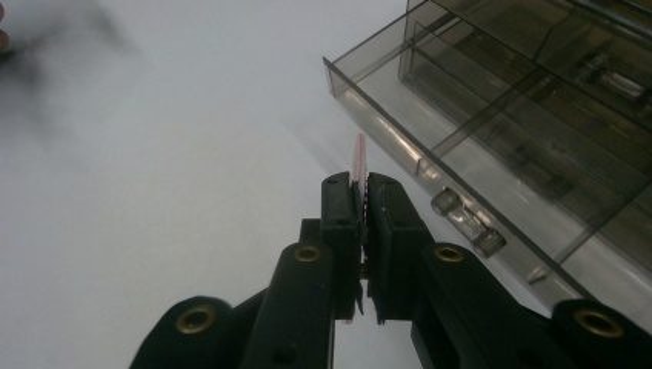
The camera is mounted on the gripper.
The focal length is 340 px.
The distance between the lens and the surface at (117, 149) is 254 mm.
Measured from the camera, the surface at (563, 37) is 141 mm away.
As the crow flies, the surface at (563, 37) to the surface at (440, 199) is 85 mm.
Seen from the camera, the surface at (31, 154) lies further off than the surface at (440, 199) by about 107 mm.
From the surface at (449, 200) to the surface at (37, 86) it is 359 mm.
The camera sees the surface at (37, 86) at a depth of 297 mm.
